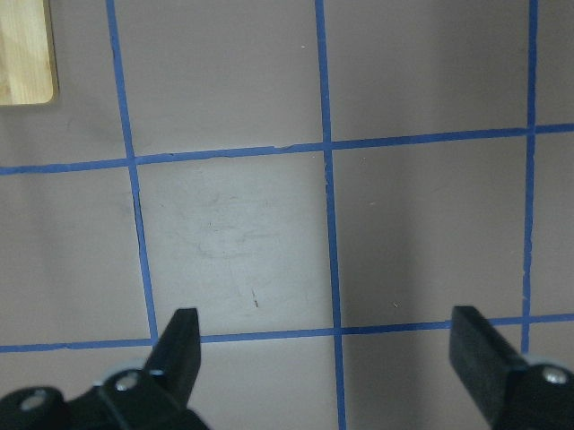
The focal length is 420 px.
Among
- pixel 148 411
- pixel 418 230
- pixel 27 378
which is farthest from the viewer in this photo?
pixel 27 378

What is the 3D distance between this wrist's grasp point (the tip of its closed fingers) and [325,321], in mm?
399

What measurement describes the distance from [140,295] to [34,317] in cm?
14.8

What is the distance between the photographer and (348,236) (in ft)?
1.721

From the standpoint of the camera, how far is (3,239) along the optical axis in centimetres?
53.6

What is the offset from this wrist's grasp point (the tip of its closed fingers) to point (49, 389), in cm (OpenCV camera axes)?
(-6.9, 0.3, -6.0)

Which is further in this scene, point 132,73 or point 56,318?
point 56,318

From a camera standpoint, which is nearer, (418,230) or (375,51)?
(375,51)

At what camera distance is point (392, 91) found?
19.42 inches

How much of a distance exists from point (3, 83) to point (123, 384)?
1.764 ft

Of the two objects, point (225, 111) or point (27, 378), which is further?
point (27, 378)

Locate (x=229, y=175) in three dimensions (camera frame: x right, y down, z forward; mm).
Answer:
(-80, -47, 515)

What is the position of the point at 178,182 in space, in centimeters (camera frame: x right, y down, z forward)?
(-14.3, -3.9, 51.8)

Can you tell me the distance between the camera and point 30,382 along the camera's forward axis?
57.0 cm

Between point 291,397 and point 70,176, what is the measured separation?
405mm

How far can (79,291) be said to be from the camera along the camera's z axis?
54.6 centimetres

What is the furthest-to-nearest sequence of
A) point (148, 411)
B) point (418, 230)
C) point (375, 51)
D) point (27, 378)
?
1. point (27, 378)
2. point (418, 230)
3. point (375, 51)
4. point (148, 411)

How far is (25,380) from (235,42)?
0.527 m

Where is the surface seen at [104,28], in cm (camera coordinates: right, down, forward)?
(-22.2, -21.7, 48.8)

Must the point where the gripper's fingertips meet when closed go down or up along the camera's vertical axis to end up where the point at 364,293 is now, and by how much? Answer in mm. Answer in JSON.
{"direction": "down", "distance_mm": 64}

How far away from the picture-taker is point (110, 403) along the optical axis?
91 millimetres

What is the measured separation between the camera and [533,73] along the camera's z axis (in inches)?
19.12

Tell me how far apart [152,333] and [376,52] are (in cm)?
45.1

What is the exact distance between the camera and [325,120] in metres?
0.501

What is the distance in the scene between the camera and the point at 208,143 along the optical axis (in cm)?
50.9

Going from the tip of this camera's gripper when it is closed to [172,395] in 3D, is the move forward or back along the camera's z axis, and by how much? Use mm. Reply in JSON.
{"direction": "back", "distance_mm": 48}

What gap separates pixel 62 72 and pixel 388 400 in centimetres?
58.6
